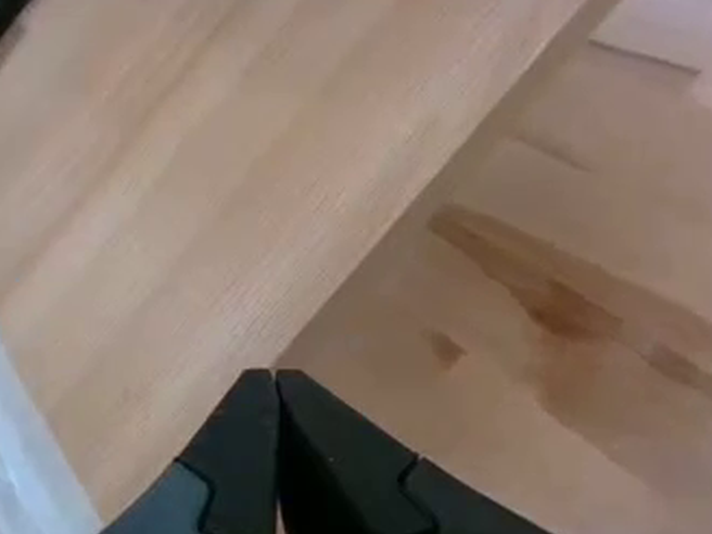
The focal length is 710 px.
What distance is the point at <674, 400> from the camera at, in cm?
Maybe 26.6 cm.
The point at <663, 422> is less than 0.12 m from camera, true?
no
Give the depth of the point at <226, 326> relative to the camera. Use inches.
Estimated at 6.8 in.
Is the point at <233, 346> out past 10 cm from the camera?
yes
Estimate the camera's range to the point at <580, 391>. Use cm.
Depth: 27.9 cm.
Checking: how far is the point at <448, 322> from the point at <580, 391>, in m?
About 0.059 m.
